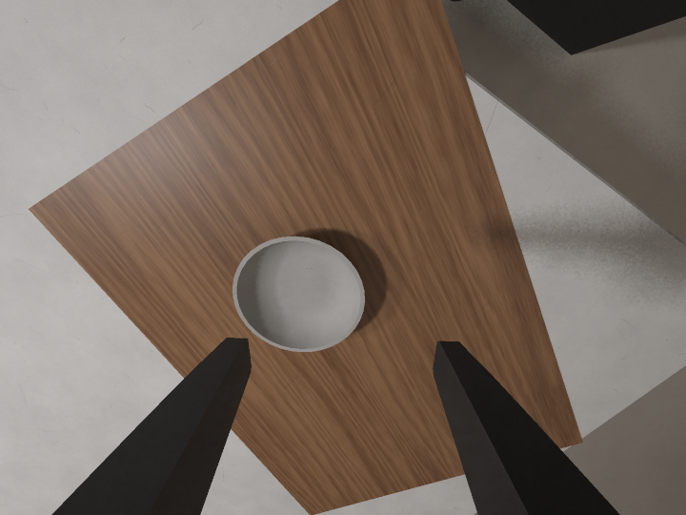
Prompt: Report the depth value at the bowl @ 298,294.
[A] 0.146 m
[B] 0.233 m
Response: B

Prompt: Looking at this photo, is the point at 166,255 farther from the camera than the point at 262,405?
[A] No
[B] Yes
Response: A

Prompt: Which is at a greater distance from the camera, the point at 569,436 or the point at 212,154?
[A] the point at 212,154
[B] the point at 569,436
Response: B

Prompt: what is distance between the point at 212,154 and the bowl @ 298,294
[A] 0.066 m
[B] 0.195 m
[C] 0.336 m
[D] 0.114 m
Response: D

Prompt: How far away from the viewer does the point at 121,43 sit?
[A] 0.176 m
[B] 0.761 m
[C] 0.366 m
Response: A

